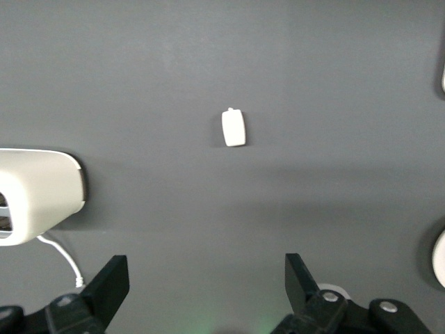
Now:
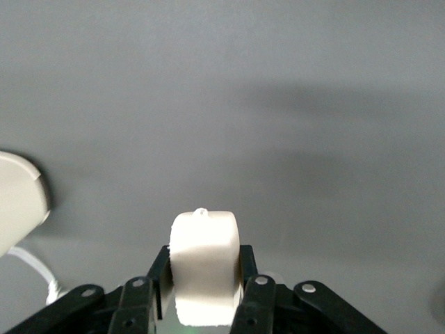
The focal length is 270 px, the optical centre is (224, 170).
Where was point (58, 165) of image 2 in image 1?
[95, 159]
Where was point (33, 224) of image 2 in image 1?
[72, 208]
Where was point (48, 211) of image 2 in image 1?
[83, 202]
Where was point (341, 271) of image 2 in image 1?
[332, 239]
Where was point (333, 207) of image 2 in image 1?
[315, 176]
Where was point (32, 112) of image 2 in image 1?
[80, 117]
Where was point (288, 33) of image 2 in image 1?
[263, 46]
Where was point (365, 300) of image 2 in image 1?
[358, 268]
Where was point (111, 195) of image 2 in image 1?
[136, 183]
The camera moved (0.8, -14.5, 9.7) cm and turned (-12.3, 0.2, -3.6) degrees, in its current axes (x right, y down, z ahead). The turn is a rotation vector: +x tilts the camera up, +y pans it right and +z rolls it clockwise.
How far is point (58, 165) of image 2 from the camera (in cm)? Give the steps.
In image 1: (95, 159)
Lens distortion: small
With the camera's turn undone = (95, 159) rotated by (12.3, -0.2, 3.6) degrees = (92, 91)
Parallax in y = 91 − 165 = -74 px
Pixels from centre = 91 − 170 = -79 px
Depth = (focal length × move down − pixels from centre × move ahead) ÷ parallax = (270 × (-14.5) − (-79) × 9.7) ÷ (-74) = (-3915 − (-766.3)) ÷ (-74) = -3148.7 ÷ (-74) = 42.5 cm
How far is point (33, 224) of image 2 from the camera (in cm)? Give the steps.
In image 1: (72, 208)
Lens distortion: small
With the camera's turn undone = (72, 208) rotated by (12.3, -0.2, 3.6) degrees = (71, 140)
Parallax in y = 140 − 224 = -84 px
Pixels from centre = 140 − 170 = -30 px
Depth = (focal length × move down − pixels from centre × move ahead) ÷ parallax = (270 × (-14.5) − (-30) × 9.7) ÷ (-84) = (-3915 − (-291)) ÷ (-84) = -3624 ÷ (-84) = 43.1 cm
